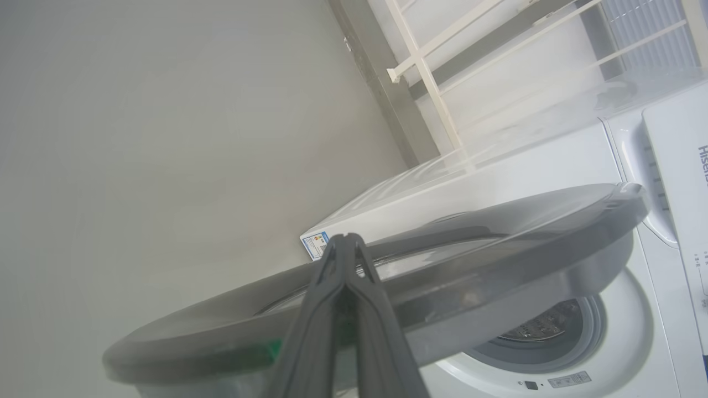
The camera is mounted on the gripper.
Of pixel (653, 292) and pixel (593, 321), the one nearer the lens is pixel (653, 292).
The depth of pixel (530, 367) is 51.4 cm.
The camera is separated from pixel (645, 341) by 36.7 cm.
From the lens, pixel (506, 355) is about 54.2 cm away.
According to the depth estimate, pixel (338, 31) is 101.6 cm from the camera.
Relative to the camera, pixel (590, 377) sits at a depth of 44.7 cm.
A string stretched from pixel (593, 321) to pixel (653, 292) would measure 11.7 cm.
